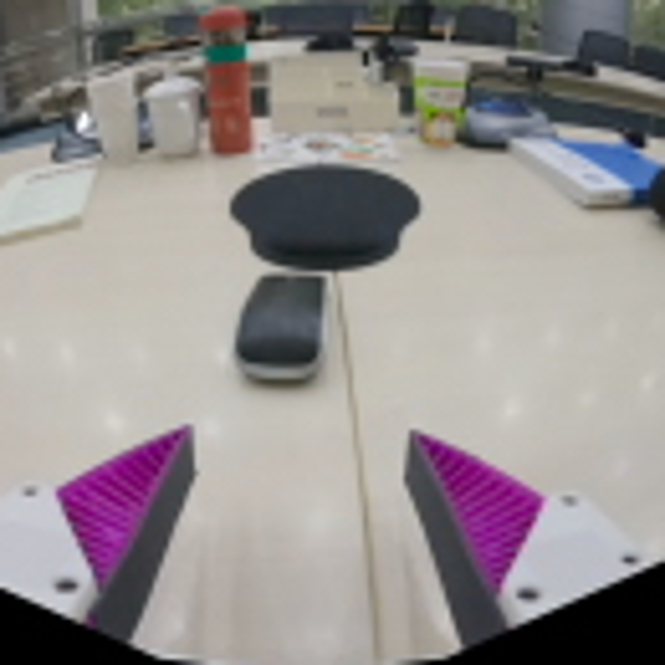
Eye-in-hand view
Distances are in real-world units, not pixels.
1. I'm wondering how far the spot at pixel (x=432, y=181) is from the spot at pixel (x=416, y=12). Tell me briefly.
Best guess: 274.4 cm.
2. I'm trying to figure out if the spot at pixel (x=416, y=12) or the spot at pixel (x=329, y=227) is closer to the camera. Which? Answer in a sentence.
The spot at pixel (x=329, y=227) sits closer.
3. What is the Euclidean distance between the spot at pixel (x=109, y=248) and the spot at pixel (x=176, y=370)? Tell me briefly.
Approximately 20.7 cm.
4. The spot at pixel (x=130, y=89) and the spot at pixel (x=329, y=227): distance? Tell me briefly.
approx 40.4 cm
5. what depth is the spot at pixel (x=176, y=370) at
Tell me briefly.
29.2 cm or so.
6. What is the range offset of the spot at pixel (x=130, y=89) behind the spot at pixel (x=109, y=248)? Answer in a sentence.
It's 12.3 cm farther away.
